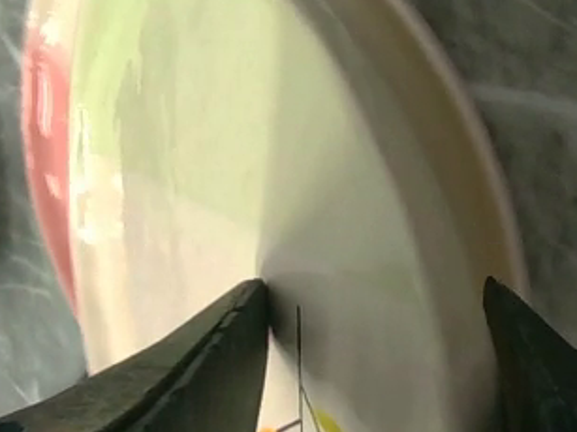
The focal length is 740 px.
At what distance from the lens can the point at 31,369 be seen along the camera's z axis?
0.402 m

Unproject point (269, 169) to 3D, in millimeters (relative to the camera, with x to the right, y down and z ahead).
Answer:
(-3, -9, 150)

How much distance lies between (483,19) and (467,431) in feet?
0.282

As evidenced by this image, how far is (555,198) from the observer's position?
0.152m

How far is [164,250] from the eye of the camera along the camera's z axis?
0.199 m

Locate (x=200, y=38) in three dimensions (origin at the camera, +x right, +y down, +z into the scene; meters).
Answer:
(-0.019, -0.038, 0.164)

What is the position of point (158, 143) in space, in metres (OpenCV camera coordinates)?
(-0.031, -0.018, 0.189)

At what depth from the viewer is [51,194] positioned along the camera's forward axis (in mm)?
281

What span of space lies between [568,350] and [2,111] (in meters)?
0.288

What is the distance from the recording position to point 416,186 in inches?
4.84

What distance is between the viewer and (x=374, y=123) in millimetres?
124

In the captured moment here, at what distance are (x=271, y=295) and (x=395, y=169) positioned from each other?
1.87 inches

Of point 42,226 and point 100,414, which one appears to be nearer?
point 100,414

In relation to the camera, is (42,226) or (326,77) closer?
(326,77)

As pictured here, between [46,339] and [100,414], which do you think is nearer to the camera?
[100,414]

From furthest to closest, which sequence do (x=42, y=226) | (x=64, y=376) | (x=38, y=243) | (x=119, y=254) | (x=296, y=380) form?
1. (x=64, y=376)
2. (x=38, y=243)
3. (x=42, y=226)
4. (x=119, y=254)
5. (x=296, y=380)

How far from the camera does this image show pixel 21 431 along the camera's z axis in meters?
0.081

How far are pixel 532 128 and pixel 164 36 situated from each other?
0.286 ft

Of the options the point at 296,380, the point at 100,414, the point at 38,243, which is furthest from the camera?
the point at 38,243

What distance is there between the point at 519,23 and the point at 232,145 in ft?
0.215

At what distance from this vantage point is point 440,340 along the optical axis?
0.118 metres

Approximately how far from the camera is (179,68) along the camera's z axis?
174 mm
